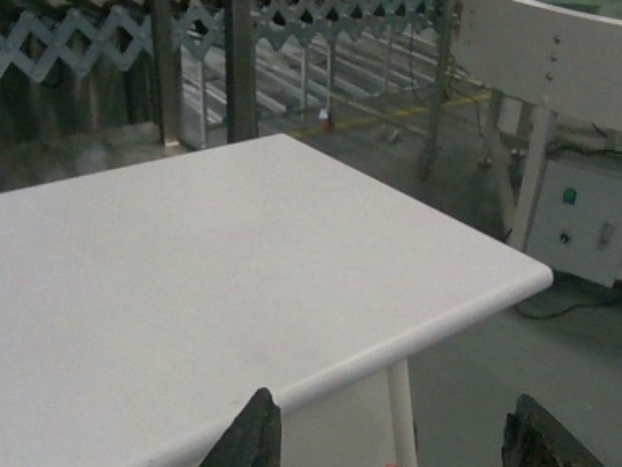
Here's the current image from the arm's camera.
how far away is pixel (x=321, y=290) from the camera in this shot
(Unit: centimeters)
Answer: That's 61.4 centimeters.
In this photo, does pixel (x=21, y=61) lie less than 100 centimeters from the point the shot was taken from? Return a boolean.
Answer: False
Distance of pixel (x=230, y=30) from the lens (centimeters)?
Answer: Roughly 126.5 centimeters from the viewpoint.
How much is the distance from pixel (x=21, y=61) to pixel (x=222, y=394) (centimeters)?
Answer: Looks like 146.6 centimeters.
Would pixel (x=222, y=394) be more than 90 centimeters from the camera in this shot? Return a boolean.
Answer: False
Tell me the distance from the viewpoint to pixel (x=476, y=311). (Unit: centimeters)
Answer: Pixel (x=476, y=311) sits about 59.5 centimeters away.
